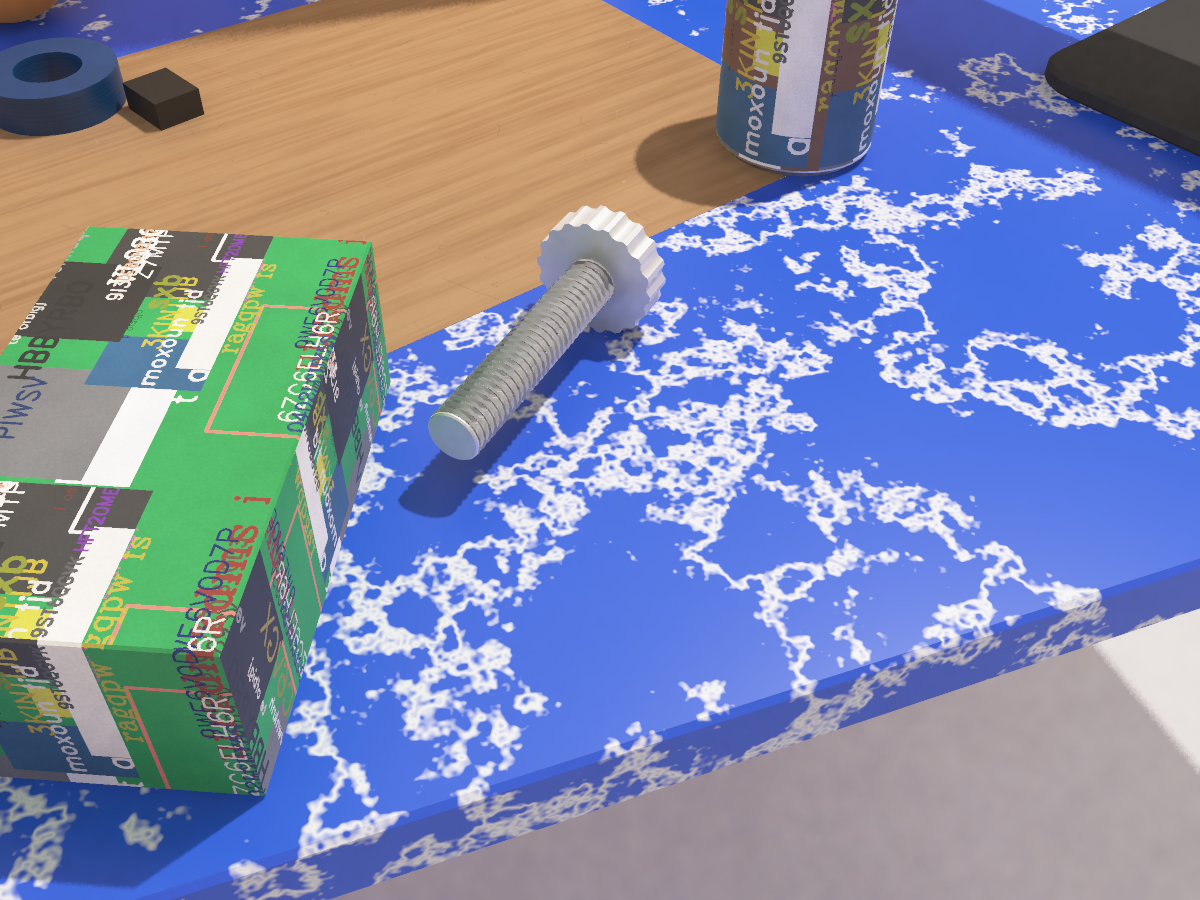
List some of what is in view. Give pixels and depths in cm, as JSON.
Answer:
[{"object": "box", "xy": [177, 499], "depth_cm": 32.0}]

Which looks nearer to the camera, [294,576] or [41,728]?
[41,728]

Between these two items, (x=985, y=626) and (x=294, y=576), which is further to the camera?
(x=985, y=626)

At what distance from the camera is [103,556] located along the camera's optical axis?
306 millimetres

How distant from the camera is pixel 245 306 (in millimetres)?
381

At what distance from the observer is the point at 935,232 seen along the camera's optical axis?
1.741 feet

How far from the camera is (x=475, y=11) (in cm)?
68.5

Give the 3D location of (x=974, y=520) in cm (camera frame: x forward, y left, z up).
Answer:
(40.6, -12.5, -2.3)

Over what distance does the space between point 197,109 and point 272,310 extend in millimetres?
261

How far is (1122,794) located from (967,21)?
2.307 feet

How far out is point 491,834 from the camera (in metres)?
0.345

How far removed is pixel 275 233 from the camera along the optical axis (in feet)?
1.712

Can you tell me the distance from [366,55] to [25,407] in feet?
1.177

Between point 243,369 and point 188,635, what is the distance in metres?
0.098

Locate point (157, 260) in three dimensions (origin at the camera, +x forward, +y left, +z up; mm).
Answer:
(398, 144, 62)

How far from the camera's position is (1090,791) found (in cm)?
106.3

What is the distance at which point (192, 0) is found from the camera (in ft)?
2.263
